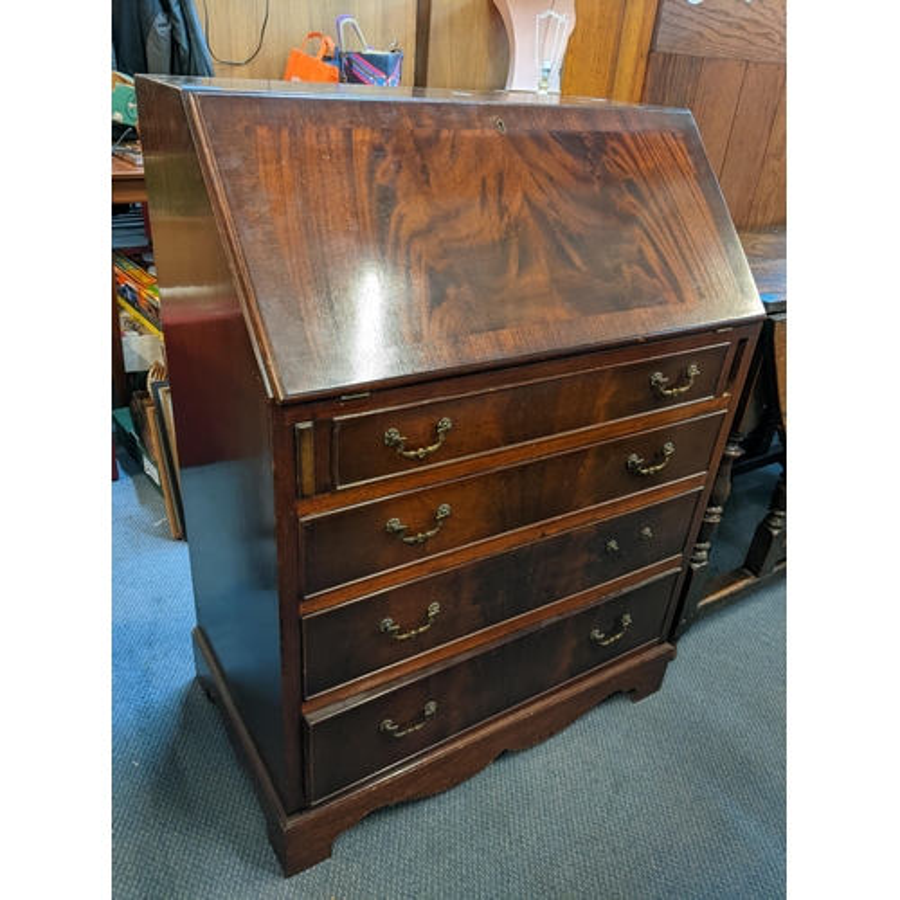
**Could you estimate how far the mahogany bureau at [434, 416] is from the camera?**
4.2 feet.

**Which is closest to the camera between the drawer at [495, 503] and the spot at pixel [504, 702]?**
The drawer at [495, 503].

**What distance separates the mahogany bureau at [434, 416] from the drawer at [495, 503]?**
0.7 feet.

